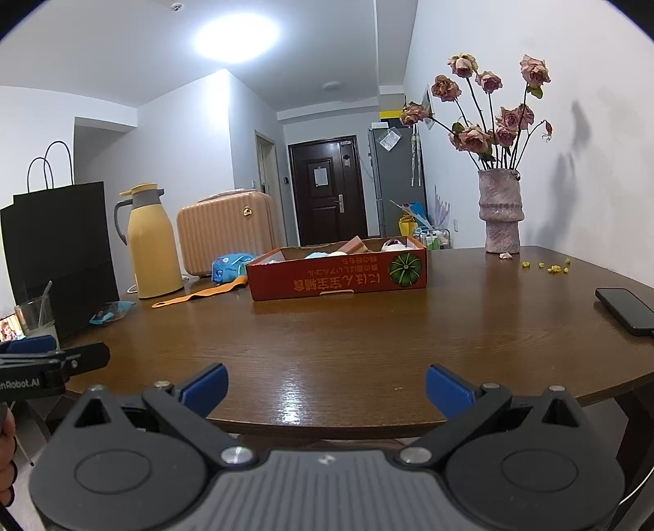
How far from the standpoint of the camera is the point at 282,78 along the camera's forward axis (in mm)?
3074

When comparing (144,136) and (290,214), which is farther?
(290,214)

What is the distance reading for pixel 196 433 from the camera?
0.062m

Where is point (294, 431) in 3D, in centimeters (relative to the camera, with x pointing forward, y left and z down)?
(21.2, 2.5, 10.2)

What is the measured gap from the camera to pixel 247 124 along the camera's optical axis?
3.184m

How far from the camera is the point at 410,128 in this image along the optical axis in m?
2.864

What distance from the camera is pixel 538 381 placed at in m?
0.208

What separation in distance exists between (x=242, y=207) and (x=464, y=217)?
1464mm

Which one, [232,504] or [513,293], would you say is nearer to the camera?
[232,504]

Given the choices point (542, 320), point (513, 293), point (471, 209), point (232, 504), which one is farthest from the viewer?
point (471, 209)

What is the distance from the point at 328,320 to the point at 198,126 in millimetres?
3297

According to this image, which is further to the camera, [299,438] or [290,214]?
[290,214]

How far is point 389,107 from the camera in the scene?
3.382 metres

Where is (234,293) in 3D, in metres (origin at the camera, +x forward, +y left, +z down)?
(0.634, 0.202, -0.003)

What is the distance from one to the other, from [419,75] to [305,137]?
2811mm

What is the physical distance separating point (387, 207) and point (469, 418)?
3.306 meters

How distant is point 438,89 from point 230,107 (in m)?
2.952

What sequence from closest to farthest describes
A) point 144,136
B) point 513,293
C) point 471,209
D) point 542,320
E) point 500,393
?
point 500,393
point 542,320
point 513,293
point 471,209
point 144,136

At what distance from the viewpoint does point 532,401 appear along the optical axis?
0.236ft

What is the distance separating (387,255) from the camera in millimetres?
508

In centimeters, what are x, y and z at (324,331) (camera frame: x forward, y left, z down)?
(38.4, 0.5, 4.7)

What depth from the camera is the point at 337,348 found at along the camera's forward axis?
1.096 ft

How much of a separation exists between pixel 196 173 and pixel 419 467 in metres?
3.433
